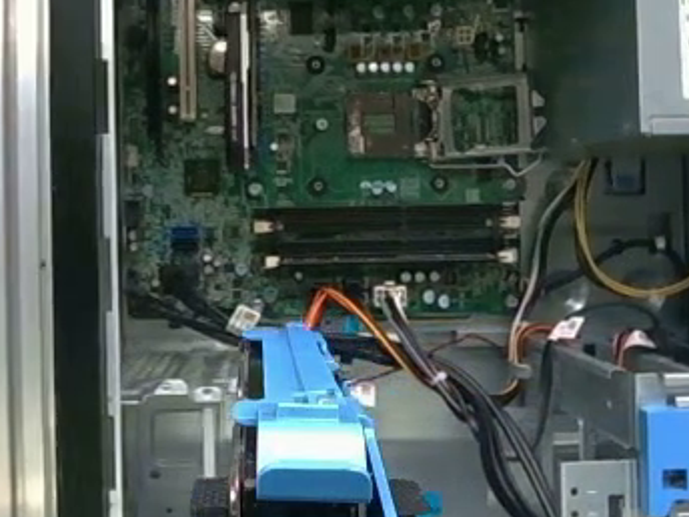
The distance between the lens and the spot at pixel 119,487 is 33.5 cm.
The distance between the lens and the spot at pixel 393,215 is 48.8 cm.
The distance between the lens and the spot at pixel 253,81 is 41.4 cm.
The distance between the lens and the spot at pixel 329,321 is 46.0 cm.
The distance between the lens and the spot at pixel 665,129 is 36.6 cm.
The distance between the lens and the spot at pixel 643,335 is 45.7 cm.
